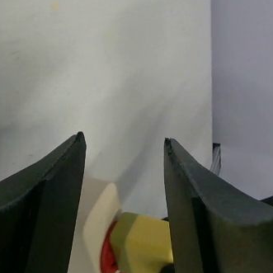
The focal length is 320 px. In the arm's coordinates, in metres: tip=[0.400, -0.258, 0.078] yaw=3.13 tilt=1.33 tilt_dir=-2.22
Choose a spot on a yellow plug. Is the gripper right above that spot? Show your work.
Yellow plug: pixel (142, 243)
Going straight down, the gripper lands at: (15, 137)
Offset right in the picture ≈ 0.059 m
Offset up in the picture ≈ -0.071 m
Picture right, in the arm's axes = (cos(yaw), sin(yaw)) = (cos(3.13), sin(3.13)) = (-1.000, 0.012)
Picture up, in the arm's axes = (-sin(yaw), cos(yaw)) = (-0.012, -1.000)
Move = offset right × picture right + offset up × picture up = 0.059 × (-1.000, 0.012) + (-0.071) × (-0.012, -1.000) = (-0.058, 0.072) m
Goal = tip + move = (0.400, -0.258) + (-0.058, 0.072) = (0.342, -0.186) m
Length of the move = √((-0.058)² + 0.072²) = 0.092 m
Lined up (within 0.02 m)? 0.092 ≥ 0.02, so no
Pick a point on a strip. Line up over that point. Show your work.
Strip: pixel (95, 213)
Going straight down, the gripper lands at: (15, 137)
Offset right in the picture ≈ 0.042 m
Offset up in the picture ≈ -0.050 m
Picture right, in the arm's axes = (cos(yaw), sin(yaw)) = (cos(3.13), sin(3.13)) = (-1.000, 0.012)
Picture up, in the arm's axes = (-sin(yaw), cos(yaw)) = (-0.012, -1.000)
Move = offset right × picture right + offset up × picture up = 0.042 × (-1.000, 0.012) + (-0.050) × (-0.012, -1.000) = (-0.041, 0.051) m
Goal = tip + move = (0.400, -0.258) + (-0.041, 0.051) = (0.359, -0.207) m
Length of the move = √((-0.041)² + 0.051²) = 0.065 m
Lined up before moving (within 0.02 m)? 0.065 ≥ 0.02, so no
